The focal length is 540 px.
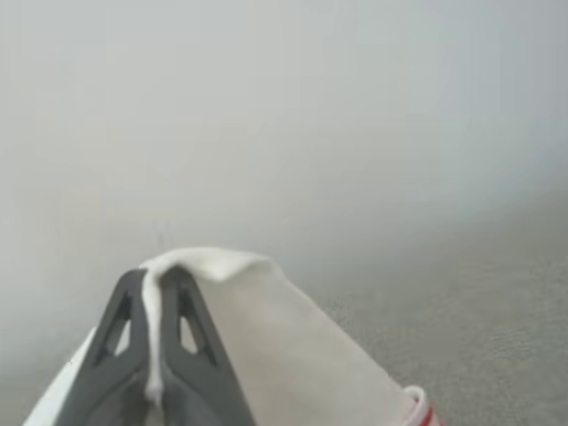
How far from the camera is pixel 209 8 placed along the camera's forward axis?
1.451ft

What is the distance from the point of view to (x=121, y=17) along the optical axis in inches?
17.25

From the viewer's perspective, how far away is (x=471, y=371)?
0.33 m

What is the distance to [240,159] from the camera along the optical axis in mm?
512

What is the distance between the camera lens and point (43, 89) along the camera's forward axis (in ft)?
1.51

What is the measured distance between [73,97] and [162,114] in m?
0.08

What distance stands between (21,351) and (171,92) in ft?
1.27

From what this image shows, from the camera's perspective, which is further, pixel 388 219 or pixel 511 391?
pixel 388 219

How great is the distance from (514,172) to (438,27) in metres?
0.16

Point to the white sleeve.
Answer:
(309,384)

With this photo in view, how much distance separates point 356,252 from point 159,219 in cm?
20.3

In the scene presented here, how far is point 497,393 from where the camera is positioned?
30.9 cm

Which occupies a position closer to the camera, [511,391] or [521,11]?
[511,391]

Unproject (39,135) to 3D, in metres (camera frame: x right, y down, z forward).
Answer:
(-0.225, -0.074, 0.481)

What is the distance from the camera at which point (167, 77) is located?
1.529 ft

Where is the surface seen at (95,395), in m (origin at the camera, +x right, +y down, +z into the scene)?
(-0.026, 0.026, 0.071)

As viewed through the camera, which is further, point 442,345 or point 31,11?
point 31,11

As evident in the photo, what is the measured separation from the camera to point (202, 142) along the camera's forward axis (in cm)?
50.0
